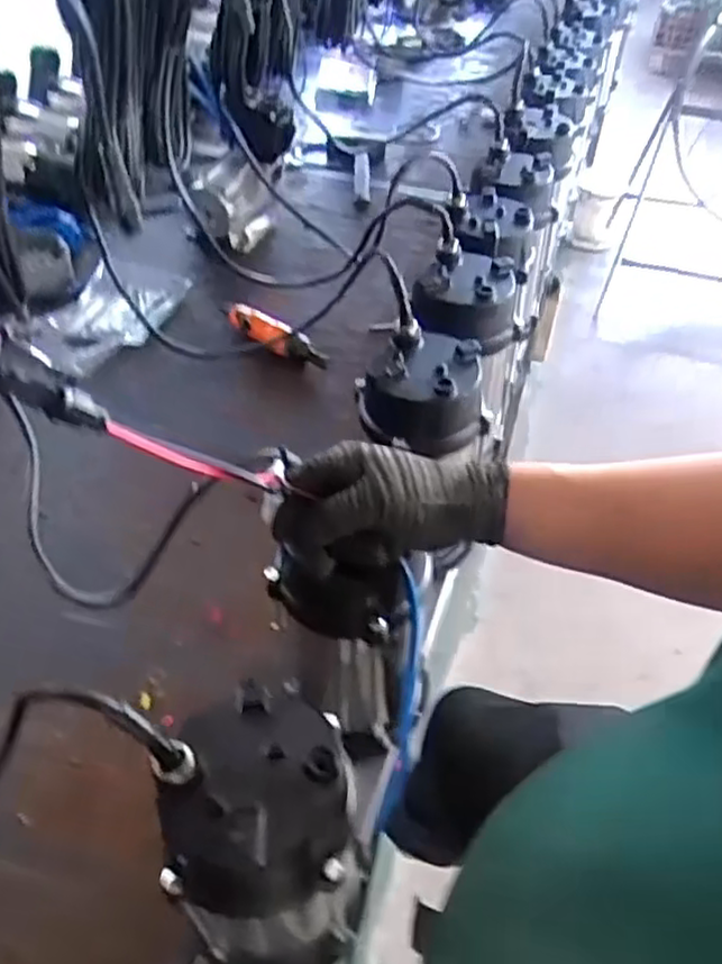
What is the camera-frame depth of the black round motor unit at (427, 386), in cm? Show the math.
Edges: (355, 393), (482, 393)
Real size parallel to the image plane ~ 12.2 cm
Apparent size = 482 - 355 = 127 px
Focal length ~ 780 px
Distance from the camera = focal length * real size / apparent size = 780 * 12.2 / 127 = 74.9 cm
